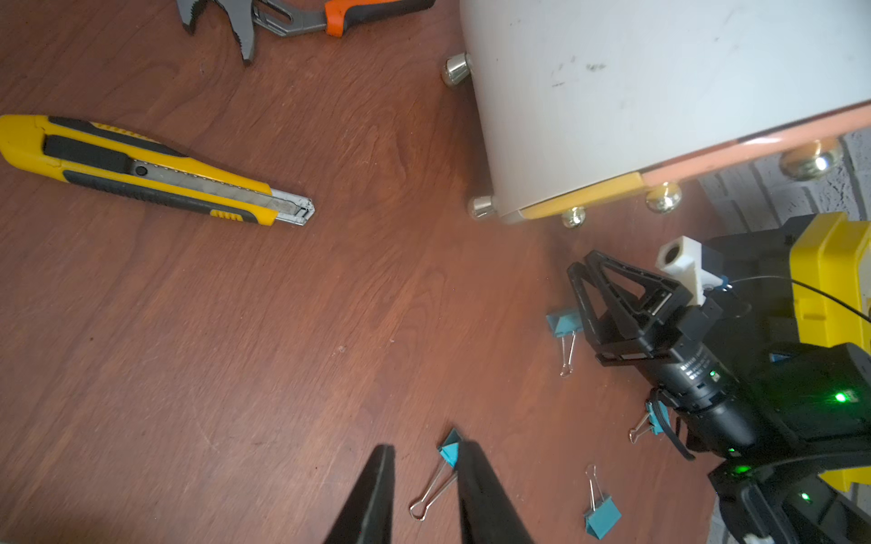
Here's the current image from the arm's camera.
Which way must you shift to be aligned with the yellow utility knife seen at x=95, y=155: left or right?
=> Left.
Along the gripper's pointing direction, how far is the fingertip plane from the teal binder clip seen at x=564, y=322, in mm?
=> Close to 249 mm.
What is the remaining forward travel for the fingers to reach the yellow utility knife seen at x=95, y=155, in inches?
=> About 4.9 in.
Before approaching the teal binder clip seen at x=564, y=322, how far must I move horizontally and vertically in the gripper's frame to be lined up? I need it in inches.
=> Move 6.5 in to the right and 5.0 in down.
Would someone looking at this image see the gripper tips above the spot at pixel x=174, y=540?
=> Yes.
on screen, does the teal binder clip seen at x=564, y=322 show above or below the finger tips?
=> The teal binder clip seen at x=564, y=322 appears above the finger tips in the image.
